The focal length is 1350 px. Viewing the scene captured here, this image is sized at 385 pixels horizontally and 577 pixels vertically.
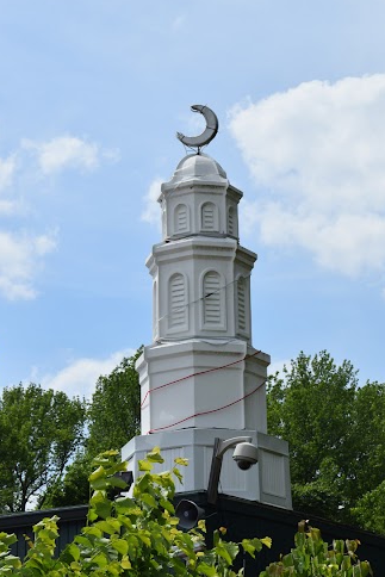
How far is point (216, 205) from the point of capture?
1182 inches

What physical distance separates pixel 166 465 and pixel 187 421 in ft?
6.83

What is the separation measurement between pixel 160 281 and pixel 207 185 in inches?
94.1

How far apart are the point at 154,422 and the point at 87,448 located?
117 feet

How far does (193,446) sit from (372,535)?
3807 mm

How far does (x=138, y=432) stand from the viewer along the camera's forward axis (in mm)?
61792

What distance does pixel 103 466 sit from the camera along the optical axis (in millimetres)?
9850

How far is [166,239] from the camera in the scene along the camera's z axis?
2995 cm

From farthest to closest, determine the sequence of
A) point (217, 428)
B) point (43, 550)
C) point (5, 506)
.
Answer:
point (5, 506)
point (217, 428)
point (43, 550)

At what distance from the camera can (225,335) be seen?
28695mm

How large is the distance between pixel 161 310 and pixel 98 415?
114ft

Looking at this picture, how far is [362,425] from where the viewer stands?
61.0 metres

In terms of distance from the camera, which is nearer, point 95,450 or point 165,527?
point 165,527

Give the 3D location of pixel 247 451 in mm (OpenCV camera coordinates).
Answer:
(714, 2118, 17603)

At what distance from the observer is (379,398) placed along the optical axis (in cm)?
6222

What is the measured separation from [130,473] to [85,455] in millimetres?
43715

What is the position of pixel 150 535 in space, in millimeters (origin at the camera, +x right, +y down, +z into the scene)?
(-306, 1814, 9907)

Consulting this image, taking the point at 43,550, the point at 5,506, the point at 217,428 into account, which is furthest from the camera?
the point at 5,506

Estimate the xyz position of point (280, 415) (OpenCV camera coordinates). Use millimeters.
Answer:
(4045, 5821, 62039)

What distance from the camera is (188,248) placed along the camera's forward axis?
29.2 metres

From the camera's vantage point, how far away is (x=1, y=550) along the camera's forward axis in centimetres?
933

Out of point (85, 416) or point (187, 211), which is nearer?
point (187, 211)

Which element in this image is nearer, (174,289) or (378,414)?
(174,289)
